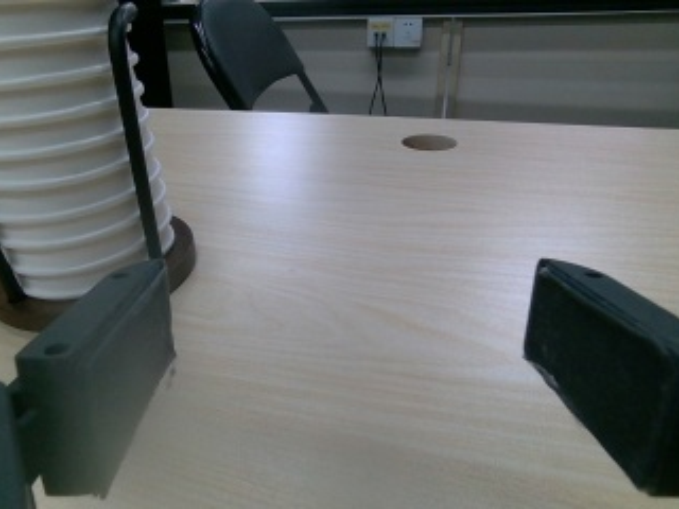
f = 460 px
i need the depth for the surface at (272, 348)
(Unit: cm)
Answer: 19.2
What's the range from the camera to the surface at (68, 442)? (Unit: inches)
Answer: 2.5
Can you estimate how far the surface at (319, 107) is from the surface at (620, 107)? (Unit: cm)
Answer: 94.8
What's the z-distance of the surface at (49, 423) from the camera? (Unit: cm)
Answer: 6.3
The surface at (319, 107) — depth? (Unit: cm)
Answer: 122.0
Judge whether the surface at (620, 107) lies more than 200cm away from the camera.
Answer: No
